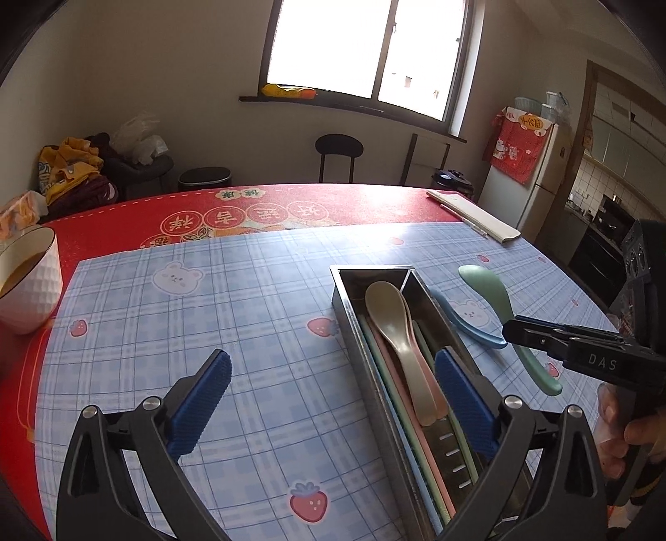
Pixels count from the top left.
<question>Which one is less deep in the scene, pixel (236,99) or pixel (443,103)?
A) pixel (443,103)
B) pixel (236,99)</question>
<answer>B)</answer>
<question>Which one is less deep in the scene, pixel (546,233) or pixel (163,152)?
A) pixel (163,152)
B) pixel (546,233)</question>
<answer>A)</answer>
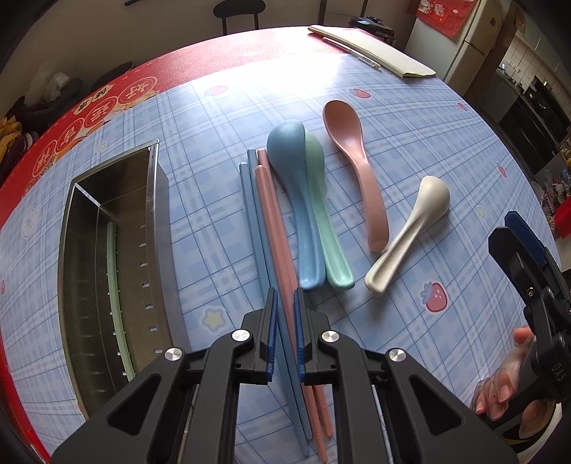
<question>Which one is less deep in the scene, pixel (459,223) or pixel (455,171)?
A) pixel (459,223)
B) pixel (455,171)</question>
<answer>A)</answer>
